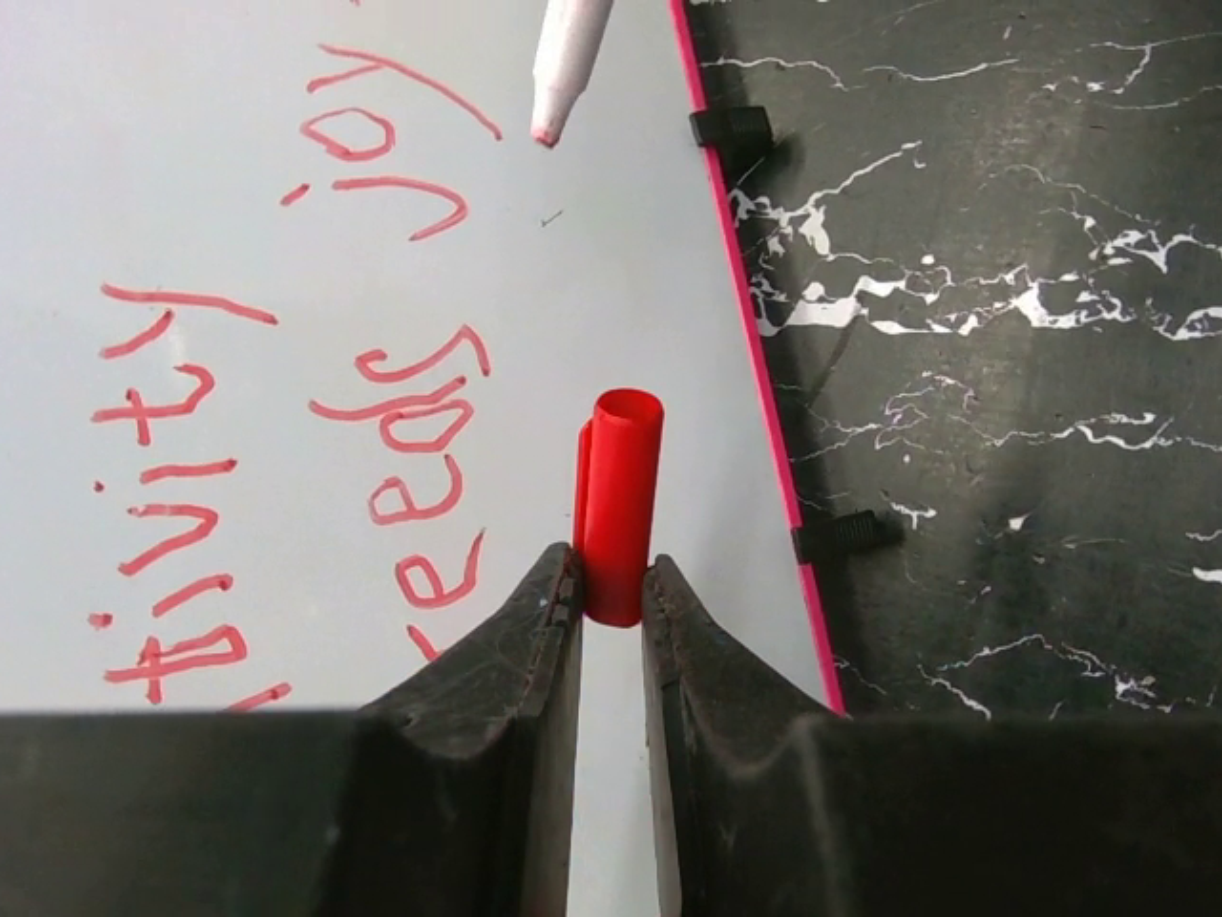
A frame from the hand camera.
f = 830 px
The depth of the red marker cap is 13 cm.
